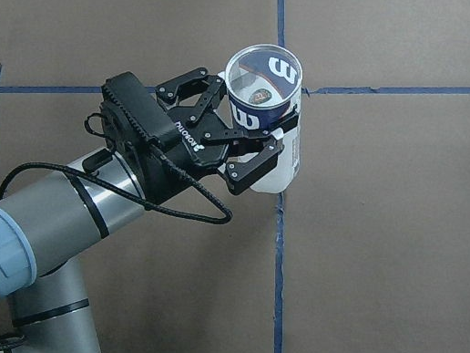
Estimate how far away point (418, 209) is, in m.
0.837
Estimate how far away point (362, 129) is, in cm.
87.9
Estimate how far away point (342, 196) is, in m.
0.843
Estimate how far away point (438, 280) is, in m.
0.803
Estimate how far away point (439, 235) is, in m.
0.823
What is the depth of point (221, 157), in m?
0.619
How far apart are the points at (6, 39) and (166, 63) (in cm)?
23.6
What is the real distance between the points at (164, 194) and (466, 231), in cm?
41.5
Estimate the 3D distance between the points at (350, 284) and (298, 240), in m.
0.086
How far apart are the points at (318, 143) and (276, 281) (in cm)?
19.5
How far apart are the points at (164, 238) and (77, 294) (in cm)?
18.8
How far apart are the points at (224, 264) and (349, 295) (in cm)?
16.3
